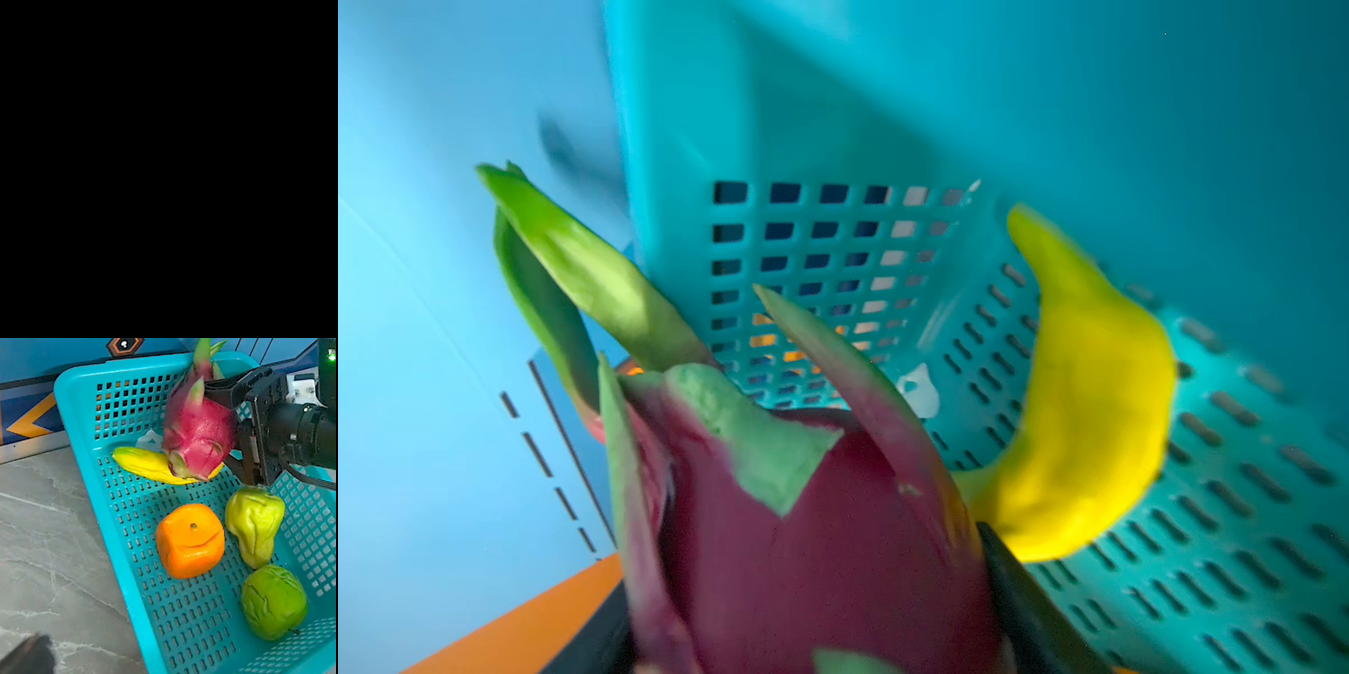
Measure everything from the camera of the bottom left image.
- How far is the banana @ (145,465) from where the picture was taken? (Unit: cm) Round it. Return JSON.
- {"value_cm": 52}
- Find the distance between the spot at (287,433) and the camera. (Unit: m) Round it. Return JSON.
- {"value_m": 0.39}
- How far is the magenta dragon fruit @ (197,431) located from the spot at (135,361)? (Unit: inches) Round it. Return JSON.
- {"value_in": 4}
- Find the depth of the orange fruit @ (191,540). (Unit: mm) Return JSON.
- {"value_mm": 461}
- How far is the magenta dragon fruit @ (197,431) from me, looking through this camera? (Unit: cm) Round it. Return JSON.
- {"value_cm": 46}
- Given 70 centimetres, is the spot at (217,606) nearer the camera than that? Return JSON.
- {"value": true}
